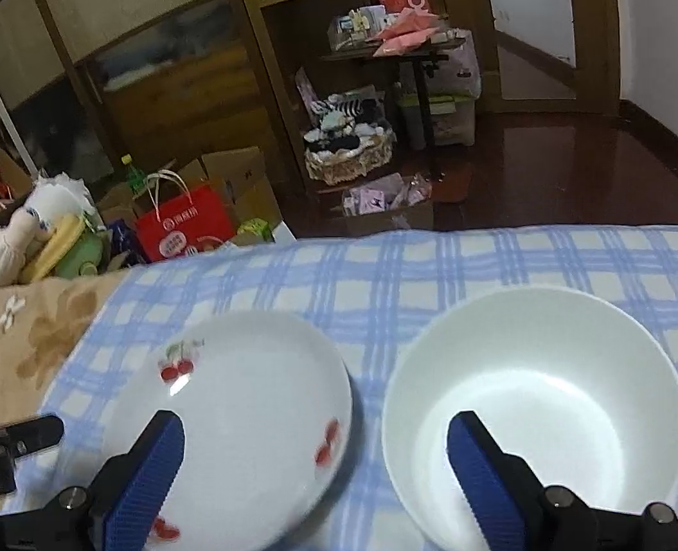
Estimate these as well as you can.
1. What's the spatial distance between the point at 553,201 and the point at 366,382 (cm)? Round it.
approx. 114 centimetres
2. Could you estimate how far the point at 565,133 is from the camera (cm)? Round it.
approx. 147 centimetres
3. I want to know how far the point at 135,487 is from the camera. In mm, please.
approx. 72 millimetres
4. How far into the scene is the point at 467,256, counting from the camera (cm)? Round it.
approx. 31 centimetres
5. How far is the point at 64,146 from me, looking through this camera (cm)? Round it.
approx. 139 centimetres
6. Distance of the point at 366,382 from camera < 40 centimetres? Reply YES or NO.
YES
